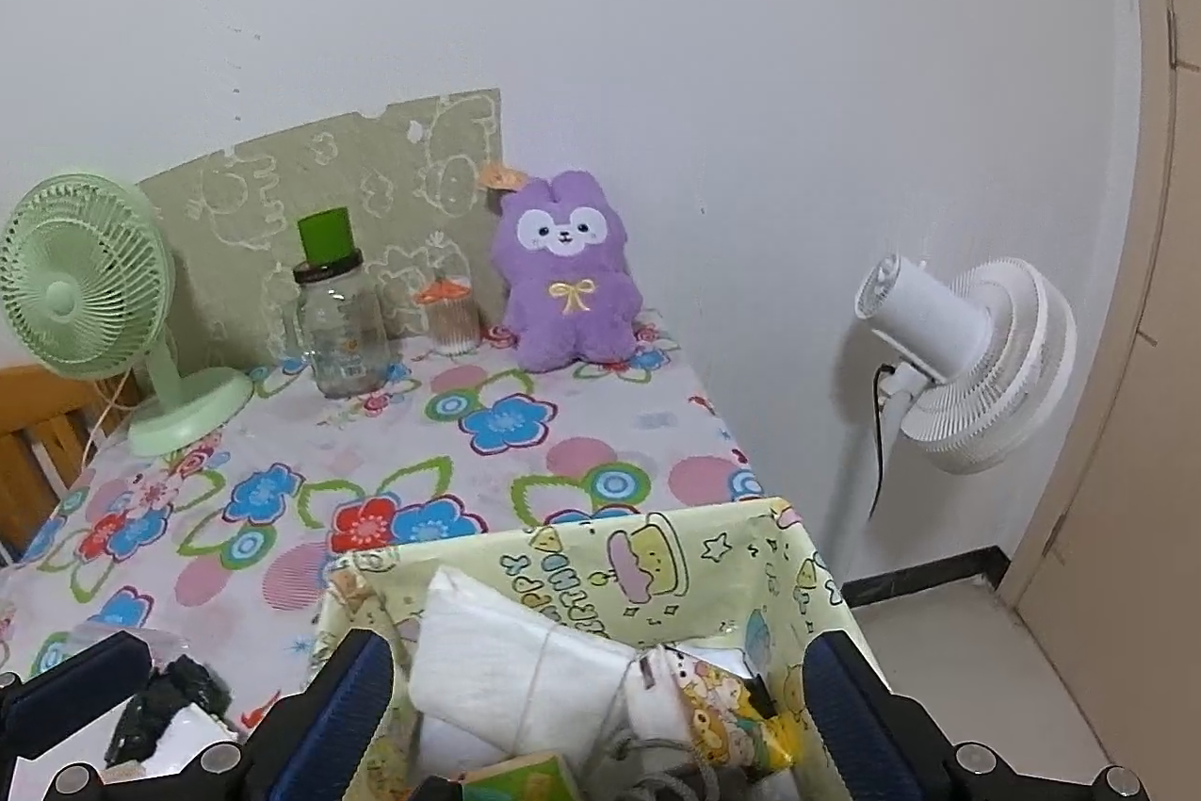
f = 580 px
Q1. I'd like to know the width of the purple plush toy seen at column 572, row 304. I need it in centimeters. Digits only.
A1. 11.9

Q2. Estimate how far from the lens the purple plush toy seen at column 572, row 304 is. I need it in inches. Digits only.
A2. 20.9

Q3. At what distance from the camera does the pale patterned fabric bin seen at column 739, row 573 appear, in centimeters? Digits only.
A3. 25.5

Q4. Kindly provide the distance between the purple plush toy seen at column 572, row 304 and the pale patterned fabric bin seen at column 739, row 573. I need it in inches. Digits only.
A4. 14.1

